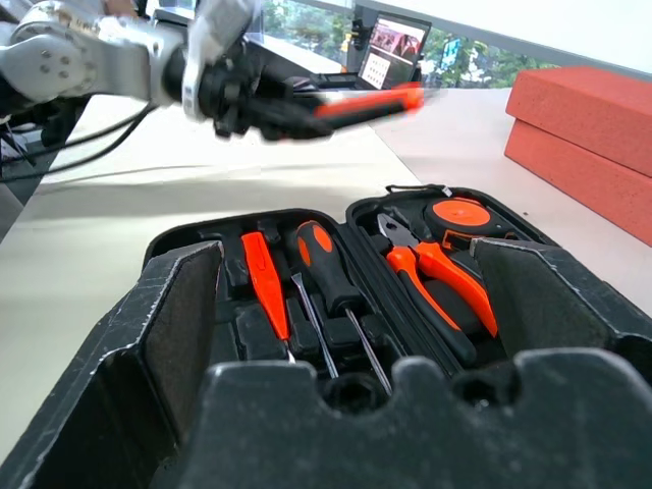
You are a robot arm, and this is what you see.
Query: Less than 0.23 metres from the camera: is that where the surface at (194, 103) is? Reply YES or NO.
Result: NO
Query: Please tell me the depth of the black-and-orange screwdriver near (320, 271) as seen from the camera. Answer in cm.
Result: Looks like 27.3 centimetres.
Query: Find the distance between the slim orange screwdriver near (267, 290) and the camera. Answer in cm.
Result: Approximately 25.7 centimetres.
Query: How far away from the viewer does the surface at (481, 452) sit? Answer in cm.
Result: Maybe 3.9 centimetres.
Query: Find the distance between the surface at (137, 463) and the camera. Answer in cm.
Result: The surface at (137, 463) sits about 6.1 centimetres away.
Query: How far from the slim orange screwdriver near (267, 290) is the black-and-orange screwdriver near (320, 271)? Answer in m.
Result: roughly 0.039 metres
